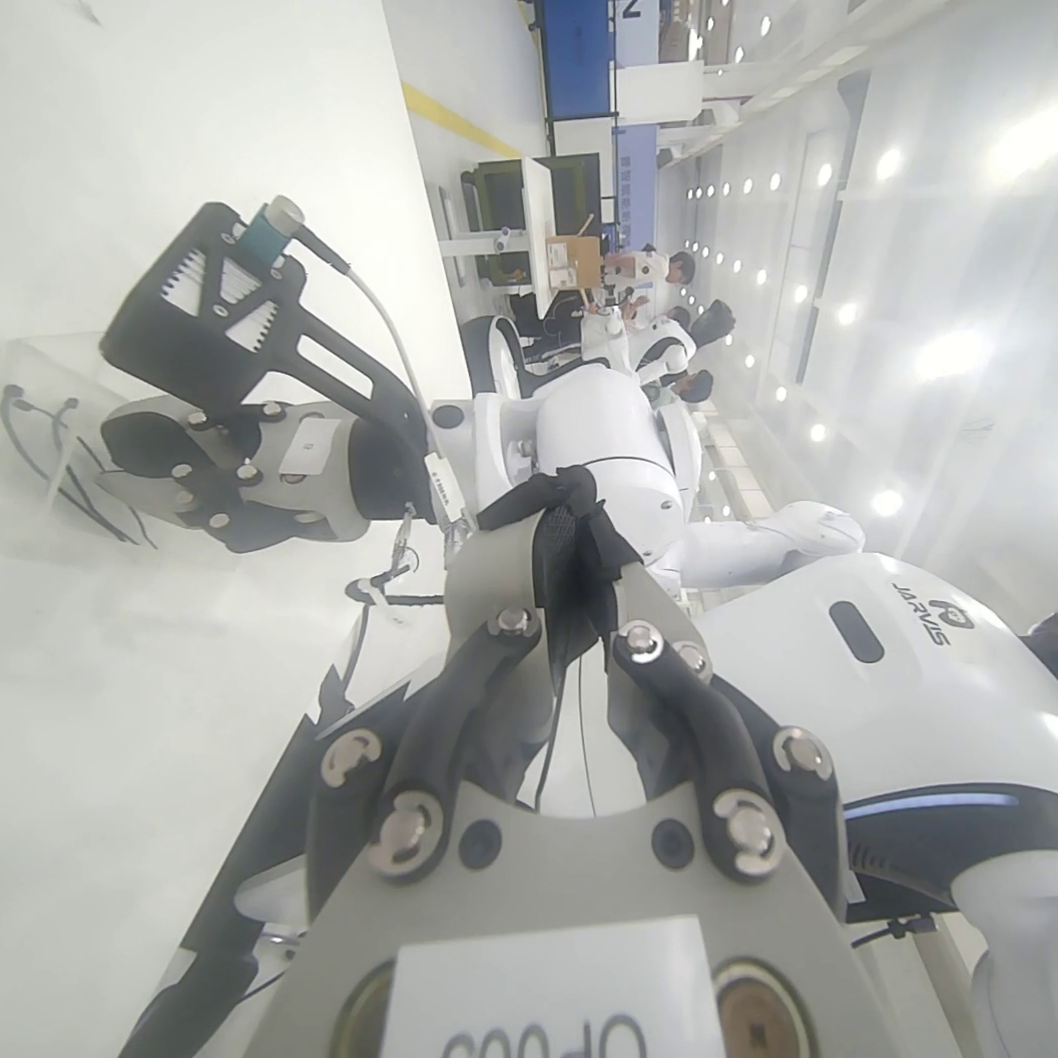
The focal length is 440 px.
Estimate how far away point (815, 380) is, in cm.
553.2
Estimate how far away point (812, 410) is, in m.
5.614
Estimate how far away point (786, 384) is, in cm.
595.1
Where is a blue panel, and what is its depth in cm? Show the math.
Position in the image: (572, 49)
Edges: (547, 60), (610, 55)
Size in pixels = sqrt((610 - 547)^2 + (60 - 55)^2) = 63 px
Physical size: about 61.9 cm
Depth = focal length * physical size / size in pixels = 440 * 61.9 / 63 = 432.3 cm
